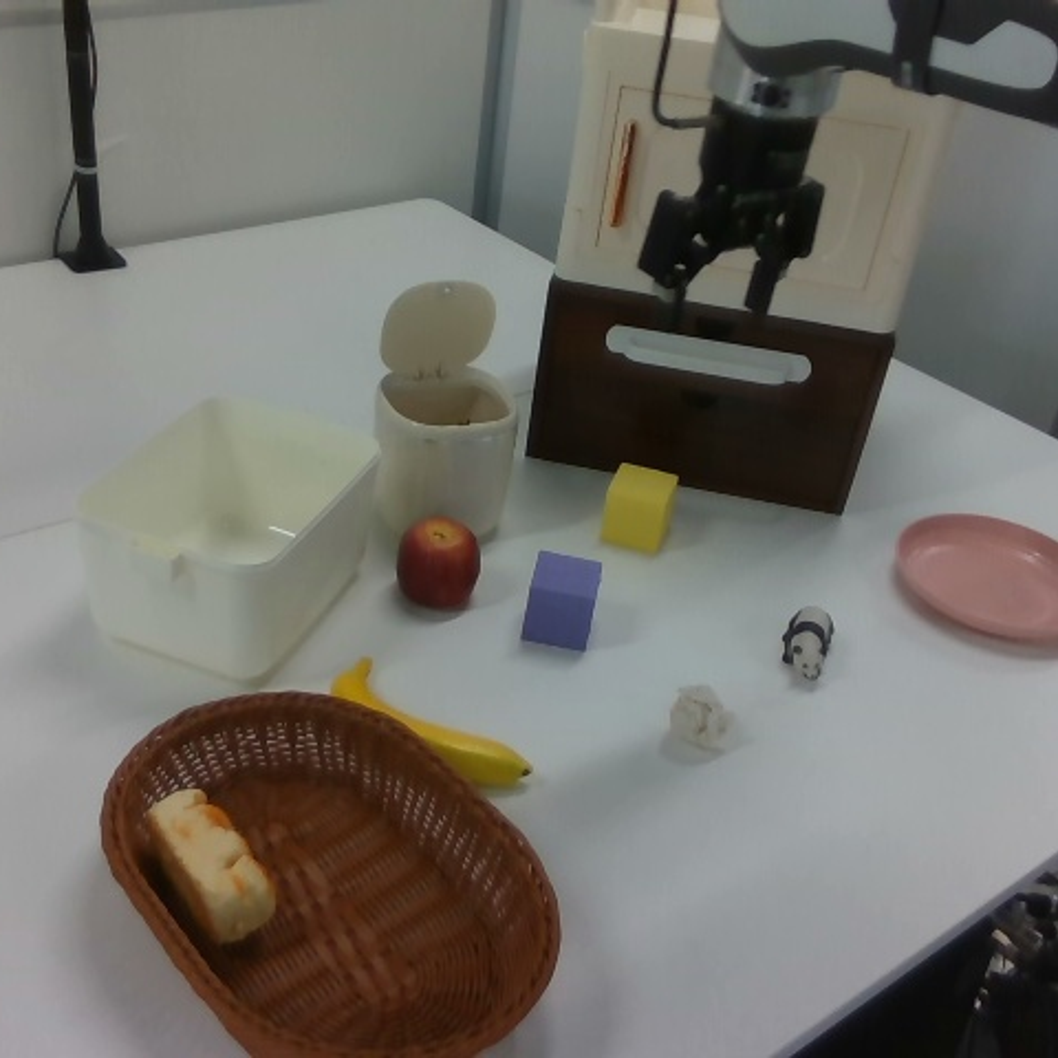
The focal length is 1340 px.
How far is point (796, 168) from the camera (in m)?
0.93
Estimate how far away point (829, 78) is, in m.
0.88
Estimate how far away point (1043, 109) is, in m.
0.65
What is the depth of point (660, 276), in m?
0.95
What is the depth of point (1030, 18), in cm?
64.3
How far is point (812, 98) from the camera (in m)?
0.89
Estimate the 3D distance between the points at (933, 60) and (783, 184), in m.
0.24
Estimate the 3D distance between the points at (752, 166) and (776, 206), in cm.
6.7
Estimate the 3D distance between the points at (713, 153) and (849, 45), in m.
0.22
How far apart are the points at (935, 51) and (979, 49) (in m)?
0.02
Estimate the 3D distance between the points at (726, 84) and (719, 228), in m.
0.10
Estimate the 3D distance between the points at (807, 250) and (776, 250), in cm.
4.0
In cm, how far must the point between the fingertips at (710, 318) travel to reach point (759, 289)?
4.7
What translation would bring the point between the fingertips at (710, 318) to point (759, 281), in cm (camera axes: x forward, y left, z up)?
0.9, -3.9, 3.0
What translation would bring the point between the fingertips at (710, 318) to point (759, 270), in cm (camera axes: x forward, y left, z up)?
0.6, -3.8, 3.8
